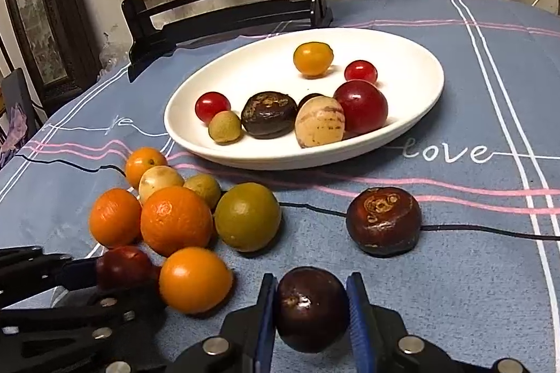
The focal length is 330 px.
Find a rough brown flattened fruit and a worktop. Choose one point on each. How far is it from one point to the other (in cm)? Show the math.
Rough brown flattened fruit: at (384, 220), depth ≈ 16.5 cm
Worktop: at (558, 278), depth ≈ 13.3 cm
Gap in the image plane ≈ 9.5 cm
Depth gap = 16.5 - 13.3 = 3.2 cm
Straight-line distance = √(gap in the image plane² + depth gap²) = √(9.5² + 3.2²) = 10.0 cm
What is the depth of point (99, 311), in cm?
11.4
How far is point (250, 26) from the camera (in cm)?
47.7
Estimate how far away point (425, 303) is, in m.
0.148
